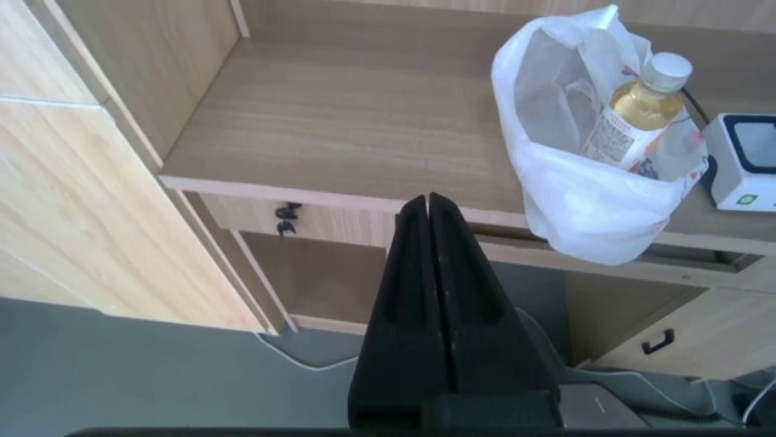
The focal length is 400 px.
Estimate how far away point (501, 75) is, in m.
0.571
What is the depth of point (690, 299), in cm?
66.9
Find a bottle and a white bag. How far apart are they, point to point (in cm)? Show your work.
Bottle: at (643, 109), depth ≈ 41.8 cm
White bag: at (599, 208), depth ≈ 43.7 cm
Offset across the image ≈ 10.9 cm
Depth offset = 43.7 − 41.8 = 1.9 cm
Distance = √(offset across the image² + depth offset²) = √(10.9² + 1.9²) = 11.1 cm
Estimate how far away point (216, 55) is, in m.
0.665
